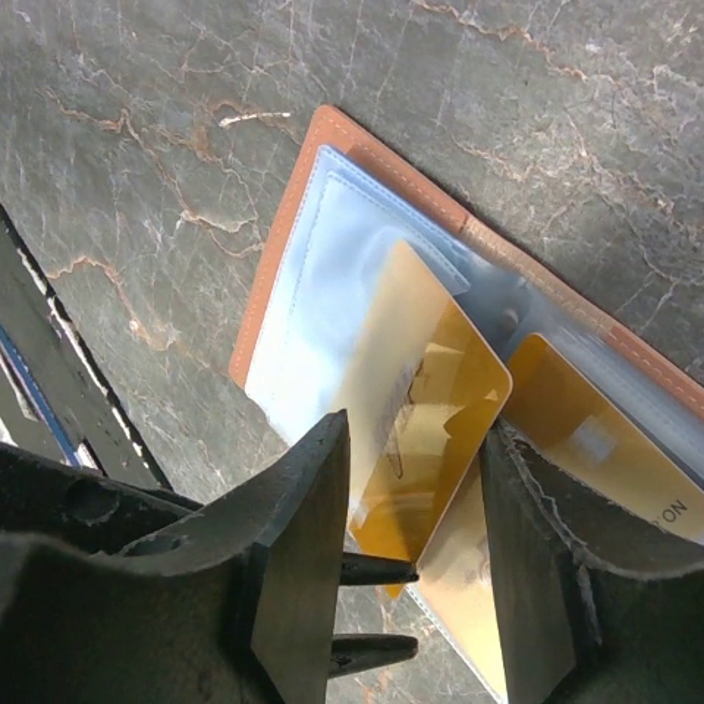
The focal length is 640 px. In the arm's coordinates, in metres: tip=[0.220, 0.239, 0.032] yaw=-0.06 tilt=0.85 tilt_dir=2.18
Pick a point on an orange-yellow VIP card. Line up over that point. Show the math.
Orange-yellow VIP card: at (426, 385)
Spot straight below the gripper: (425, 419)
Gap right in the image ≈ -0.001 m
Gap up in the image ≈ 0.008 m
Image right, in the arm's axes = (cos(yaw), sin(yaw)) = (cos(-0.06), sin(-0.06)) = (0.998, -0.060)
Image up, in the arm's axes = (-sin(yaw), cos(yaw)) = (0.060, 0.998)
Move = gap right · image right + gap up · image up = -0.001 · (0.998, -0.060) + 0.008 · (0.060, 0.998) = (-0.001, 0.008) m
New position = tip + move = (0.220, 0.239) + (-0.001, 0.008) = (0.219, 0.247) m
Length of the move = √((-0.001)² + 0.008²) = 0.008 m
Already lined up (within 0.02 m)? 0.008 < 0.02, so yes
